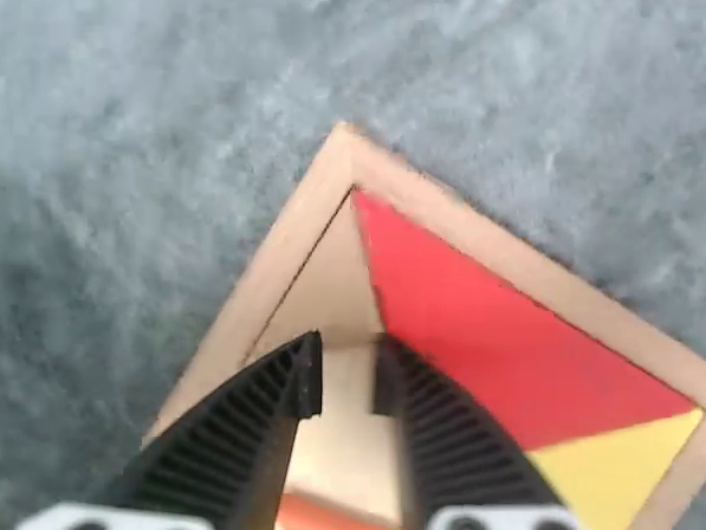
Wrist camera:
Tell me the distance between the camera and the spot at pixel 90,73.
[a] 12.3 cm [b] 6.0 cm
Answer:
[a] 12.3 cm
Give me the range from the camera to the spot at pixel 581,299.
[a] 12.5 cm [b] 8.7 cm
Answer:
[a] 12.5 cm
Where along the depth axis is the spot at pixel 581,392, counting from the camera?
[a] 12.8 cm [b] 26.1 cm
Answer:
[a] 12.8 cm
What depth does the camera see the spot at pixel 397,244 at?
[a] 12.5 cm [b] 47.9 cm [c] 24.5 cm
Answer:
[a] 12.5 cm
